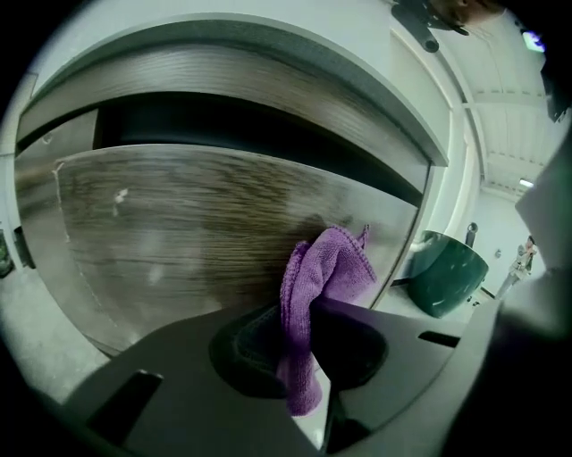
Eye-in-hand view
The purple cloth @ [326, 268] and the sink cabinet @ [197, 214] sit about 97 mm from each other.
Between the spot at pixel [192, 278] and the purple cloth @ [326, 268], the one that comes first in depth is the spot at pixel [192, 278].
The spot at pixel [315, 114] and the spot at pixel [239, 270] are 131 mm apart.
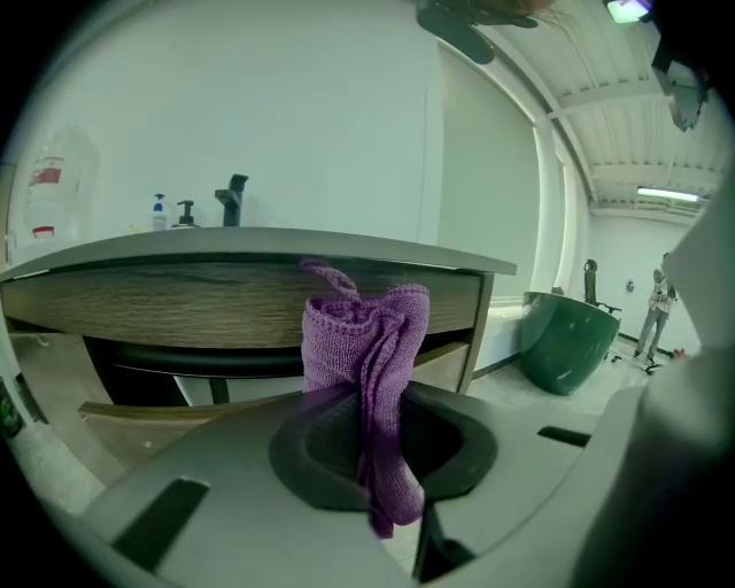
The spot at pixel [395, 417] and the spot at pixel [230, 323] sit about 113 mm from each other.
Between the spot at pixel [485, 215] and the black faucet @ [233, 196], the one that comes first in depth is the black faucet @ [233, 196].
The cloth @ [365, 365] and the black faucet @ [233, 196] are 482 mm apart.
